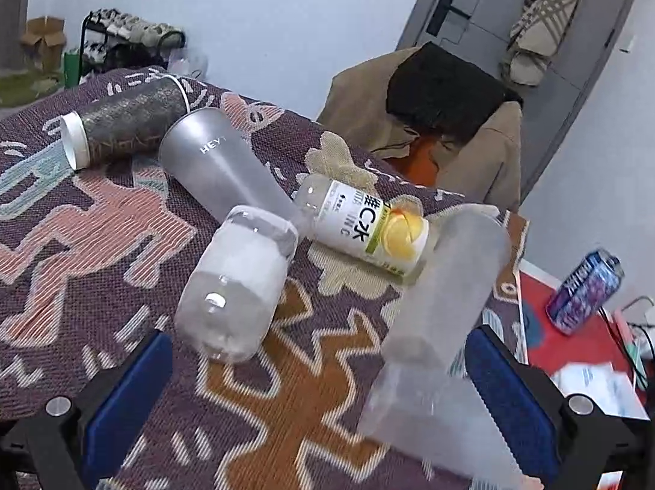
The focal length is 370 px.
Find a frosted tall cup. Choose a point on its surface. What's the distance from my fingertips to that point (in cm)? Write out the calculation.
Where the fingertips would meet: pixel (319, 324), depth ≈ 12.9 cm
Frosted tall cup: pixel (221, 171), depth ≈ 32.4 cm
Forward = object depth − fingertip depth = 32.4 − 12.9 = 19.5 cm
Right of the fingertips ≈ -8.7 cm
Down from the fingertips ≈ -8.3 cm
Straight-line distance = √(forward² + right² + down²) = √(19.5² + (-8.7)² + (-8.3)²) = 22.9 cm
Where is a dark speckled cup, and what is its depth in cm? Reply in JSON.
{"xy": [125, 120], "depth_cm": 33.5}
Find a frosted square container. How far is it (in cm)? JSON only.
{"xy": [438, 334], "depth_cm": 26.1}
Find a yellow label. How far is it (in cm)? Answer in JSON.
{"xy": [369, 232], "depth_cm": 33.9}
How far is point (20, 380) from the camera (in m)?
0.169
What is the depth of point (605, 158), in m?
1.071
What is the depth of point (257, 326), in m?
0.224
